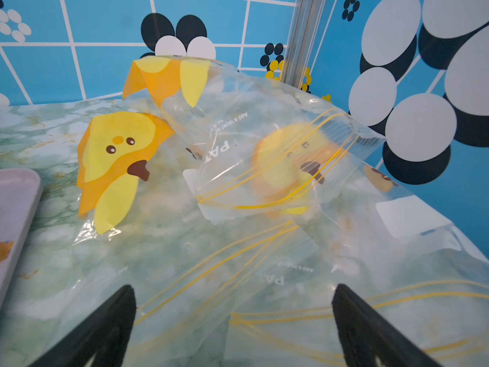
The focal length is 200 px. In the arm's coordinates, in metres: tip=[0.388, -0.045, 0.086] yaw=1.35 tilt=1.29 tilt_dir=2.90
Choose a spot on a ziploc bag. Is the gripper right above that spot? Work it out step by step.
Ziploc bag: at (448, 300)
Where the gripper would land: (221, 336)
Offset right in the image ≈ 0.195 m
Offset up in the image ≈ 0.029 m
Image right, in the arm's axes = (cos(yaw), sin(yaw)) = (cos(1.35), sin(1.35)) = (0.219, 0.976)
Image up, in the arm's axes = (-sin(yaw), cos(yaw)) = (-0.976, 0.219)
Move = offset right * image right + offset up * image up = 0.195 * (0.219, 0.976) + 0.029 * (-0.976, 0.219) = (0.014, 0.197) m
New position = tip + move = (0.388, -0.045) + (0.014, 0.197) = (0.402, 0.152) m
Distance to move = sqrt(0.014^2 + 0.197^2) = 0.197 m
Lined up (within 0.02 m)? 0.197 >= 0.02, so no
